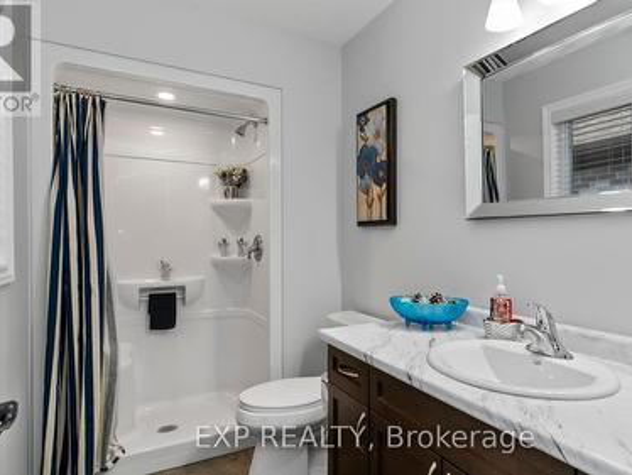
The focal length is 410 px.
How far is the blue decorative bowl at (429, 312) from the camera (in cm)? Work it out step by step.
Opposite edges: (389, 303), (468, 306)
True size ≈ 30.5 cm
Size in pixels = √((468 - 389)² + (306 - 303)²) = 79 px
Distance from the camera = focal length · true size / size in pixels = 410 · 30.5 / 79 = 158.3 cm
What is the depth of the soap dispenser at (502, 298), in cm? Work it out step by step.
Opposite edges: (503, 275), (498, 322)
True size ≈ 16.5 cm
Size in pixels = √((503 - 498)² + (322 - 275)²) = 47 px
Distance from the camera = focal length · true size / size in pixels = 410 · 16.5 / 47 = 143.9 cm
